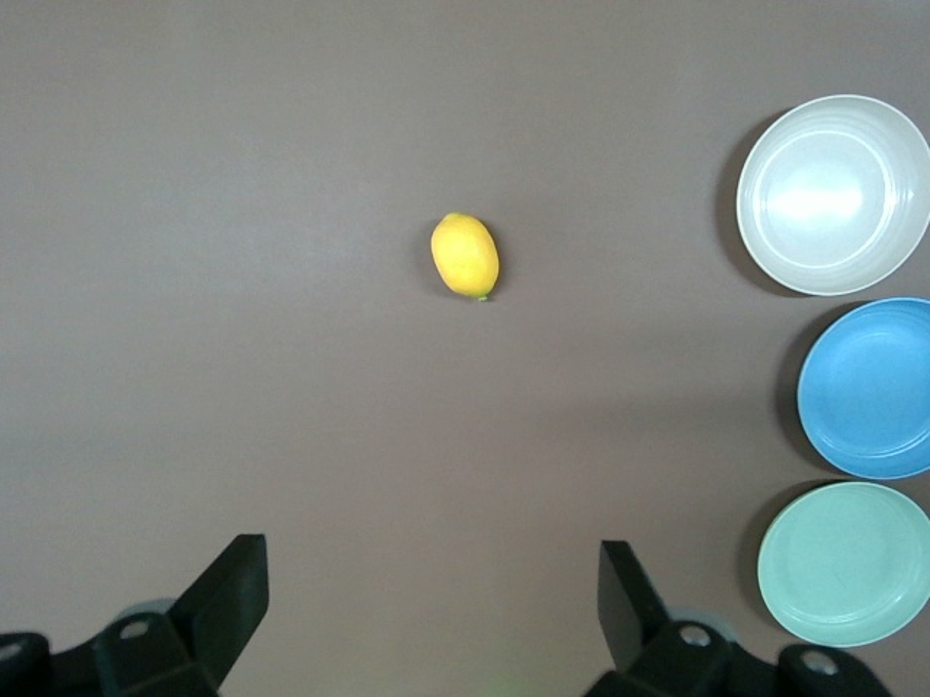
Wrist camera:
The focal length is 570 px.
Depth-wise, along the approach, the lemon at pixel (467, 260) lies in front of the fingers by 40 cm.
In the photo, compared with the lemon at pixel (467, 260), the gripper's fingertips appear lower.
